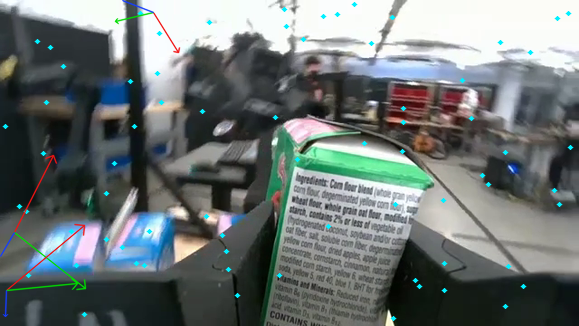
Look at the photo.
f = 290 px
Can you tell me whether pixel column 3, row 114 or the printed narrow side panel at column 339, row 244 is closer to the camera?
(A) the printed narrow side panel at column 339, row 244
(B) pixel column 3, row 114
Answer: A
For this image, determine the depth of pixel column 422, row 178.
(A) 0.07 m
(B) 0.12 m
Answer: A
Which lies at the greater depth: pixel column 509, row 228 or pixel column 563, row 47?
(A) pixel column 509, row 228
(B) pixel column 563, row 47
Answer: B
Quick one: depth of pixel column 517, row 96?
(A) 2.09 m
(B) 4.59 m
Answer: B
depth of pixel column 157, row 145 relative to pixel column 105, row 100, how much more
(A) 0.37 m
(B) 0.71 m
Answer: B
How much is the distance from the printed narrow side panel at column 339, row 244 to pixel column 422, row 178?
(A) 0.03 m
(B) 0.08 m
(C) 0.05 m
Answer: A
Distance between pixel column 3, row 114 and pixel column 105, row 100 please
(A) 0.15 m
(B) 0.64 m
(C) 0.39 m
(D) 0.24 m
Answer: B
